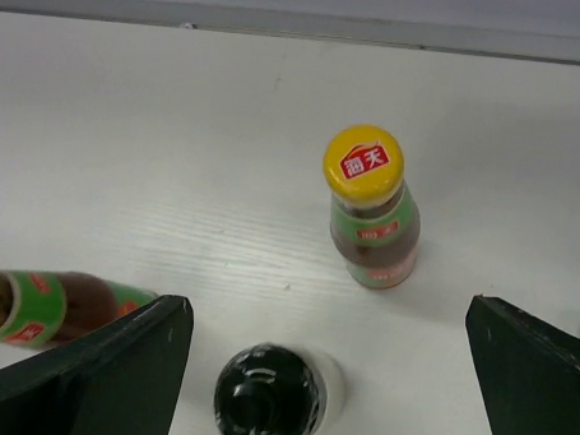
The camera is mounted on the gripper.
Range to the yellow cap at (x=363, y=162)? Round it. Roughly 20 cm from the viewpoint.
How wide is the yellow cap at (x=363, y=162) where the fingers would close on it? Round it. That'd be about 3 cm.
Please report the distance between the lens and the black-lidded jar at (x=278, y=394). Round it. I'd estimate 25 cm.
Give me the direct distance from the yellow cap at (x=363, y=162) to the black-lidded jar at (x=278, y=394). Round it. About 12 cm apart.
